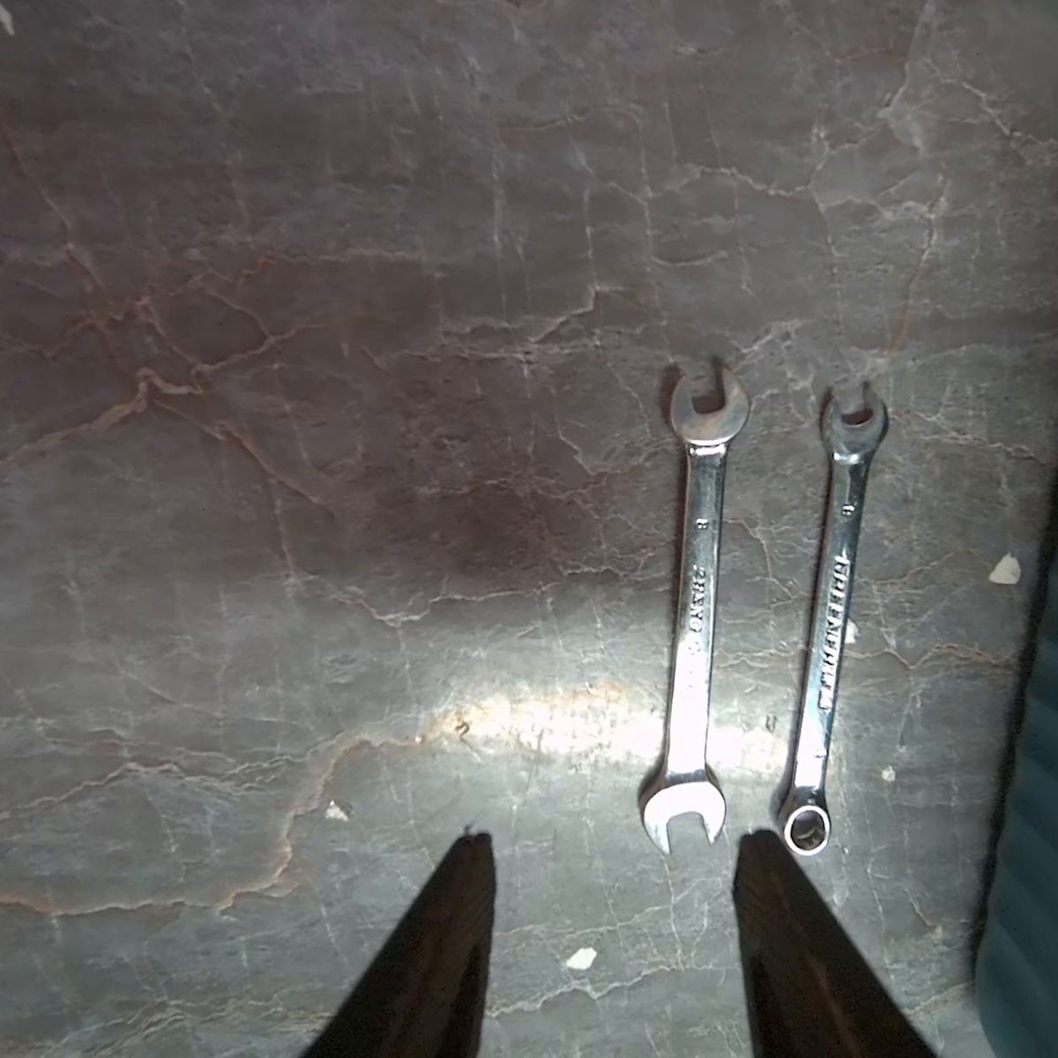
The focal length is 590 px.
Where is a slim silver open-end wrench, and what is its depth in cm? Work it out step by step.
Position in the image: (677, 791)
Opposite edges: (682, 814), (705, 413)
Size in pixels = sqrt((705 - 682)^2 + (814 - 413)^2) = 402 px
True size ≈ 10.1 cm
Depth = focal length * true size / size in pixels = 590 * 10.1 / 402 = 14.8 cm
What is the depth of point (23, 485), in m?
0.14
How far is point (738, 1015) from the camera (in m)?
0.18
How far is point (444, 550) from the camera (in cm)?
15.0
